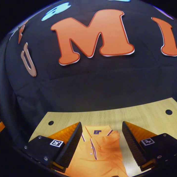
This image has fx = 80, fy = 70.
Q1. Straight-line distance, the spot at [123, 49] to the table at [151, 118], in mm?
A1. The distance separating the spot at [123, 49] and the table at [151, 118] is roughly 445 mm.

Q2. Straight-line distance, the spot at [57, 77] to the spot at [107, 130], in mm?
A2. The distance separating the spot at [57, 77] and the spot at [107, 130] is roughly 433 mm.

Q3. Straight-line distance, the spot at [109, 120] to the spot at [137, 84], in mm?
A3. The distance separating the spot at [109, 120] and the spot at [137, 84] is roughly 288 mm.

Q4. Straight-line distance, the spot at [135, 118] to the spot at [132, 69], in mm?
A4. The distance separating the spot at [135, 118] and the spot at [132, 69] is roughly 316 mm.

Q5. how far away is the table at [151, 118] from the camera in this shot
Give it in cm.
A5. Looking through the camera, the table at [151, 118] is about 31.9 cm away.

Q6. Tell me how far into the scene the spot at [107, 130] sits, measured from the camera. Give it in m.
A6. Relative to the camera, the spot at [107, 130] sits at a depth of 0.346 m.

